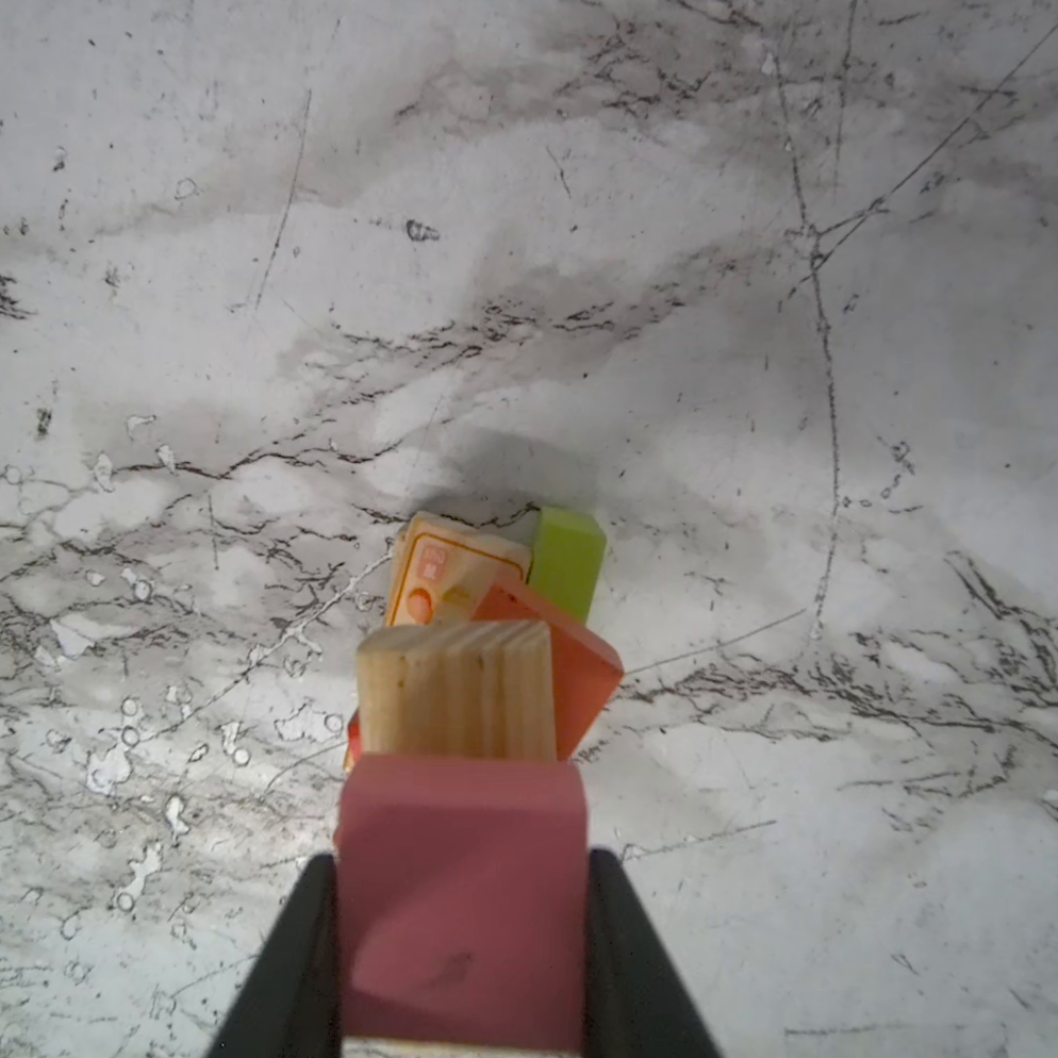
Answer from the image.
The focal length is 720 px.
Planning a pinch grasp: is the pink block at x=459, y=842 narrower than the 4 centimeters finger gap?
Yes.
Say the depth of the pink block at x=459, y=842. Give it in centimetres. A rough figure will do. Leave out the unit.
8
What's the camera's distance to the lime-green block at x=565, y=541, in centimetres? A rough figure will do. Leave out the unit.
16
